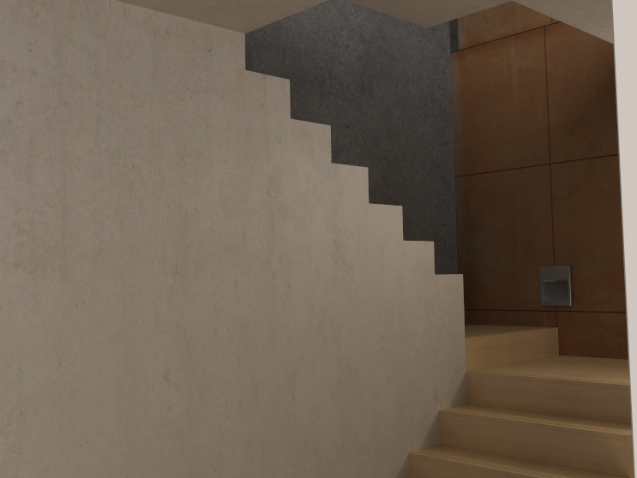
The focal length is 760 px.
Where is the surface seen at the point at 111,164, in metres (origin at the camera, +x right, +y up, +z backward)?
(-0.77, 0.28, -2.85)

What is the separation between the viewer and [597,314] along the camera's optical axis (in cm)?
470

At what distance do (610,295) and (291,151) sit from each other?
7.86ft

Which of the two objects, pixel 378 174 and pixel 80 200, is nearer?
pixel 80 200

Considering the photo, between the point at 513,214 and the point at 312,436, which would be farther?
the point at 513,214

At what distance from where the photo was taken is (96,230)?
9.17 ft

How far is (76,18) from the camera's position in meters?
2.78

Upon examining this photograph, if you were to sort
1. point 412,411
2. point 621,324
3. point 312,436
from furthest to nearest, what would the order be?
point 621,324, point 412,411, point 312,436

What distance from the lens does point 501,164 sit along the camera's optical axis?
5.25 meters

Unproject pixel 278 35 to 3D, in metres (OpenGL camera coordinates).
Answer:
(-0.24, 1.20, -4.48)

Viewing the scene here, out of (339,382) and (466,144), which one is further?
(466,144)

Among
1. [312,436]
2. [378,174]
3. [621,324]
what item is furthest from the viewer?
[378,174]

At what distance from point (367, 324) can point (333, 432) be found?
538 mm

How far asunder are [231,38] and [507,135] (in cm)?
259

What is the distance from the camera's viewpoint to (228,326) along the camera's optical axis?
316 cm

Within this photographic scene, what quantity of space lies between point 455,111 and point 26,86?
356 centimetres

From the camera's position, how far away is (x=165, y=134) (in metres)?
3.01

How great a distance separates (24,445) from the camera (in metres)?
2.59

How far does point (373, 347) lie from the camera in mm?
3734

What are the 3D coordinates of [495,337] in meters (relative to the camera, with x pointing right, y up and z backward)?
(1.04, -0.58, -4.43)

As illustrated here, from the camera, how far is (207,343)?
309 centimetres

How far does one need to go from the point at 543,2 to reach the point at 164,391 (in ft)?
6.96

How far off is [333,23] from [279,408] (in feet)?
8.46
